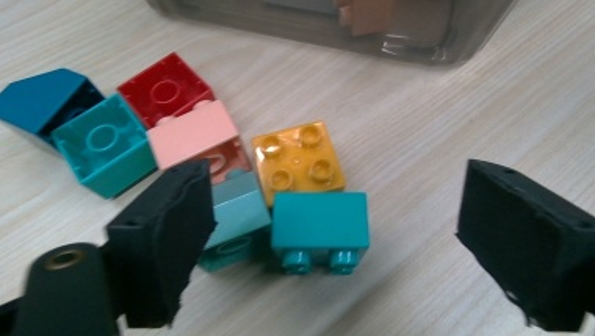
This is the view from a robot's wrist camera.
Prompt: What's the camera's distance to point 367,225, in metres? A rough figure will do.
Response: approx. 0.11 m

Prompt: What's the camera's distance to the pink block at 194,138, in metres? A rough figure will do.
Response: approx. 0.13 m

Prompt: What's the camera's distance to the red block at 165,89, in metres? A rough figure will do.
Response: approx. 0.16 m

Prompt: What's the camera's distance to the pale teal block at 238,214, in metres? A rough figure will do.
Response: approx. 0.12 m

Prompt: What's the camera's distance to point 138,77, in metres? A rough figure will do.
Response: approx. 0.16 m

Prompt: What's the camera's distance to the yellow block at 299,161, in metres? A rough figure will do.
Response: approx. 0.14 m

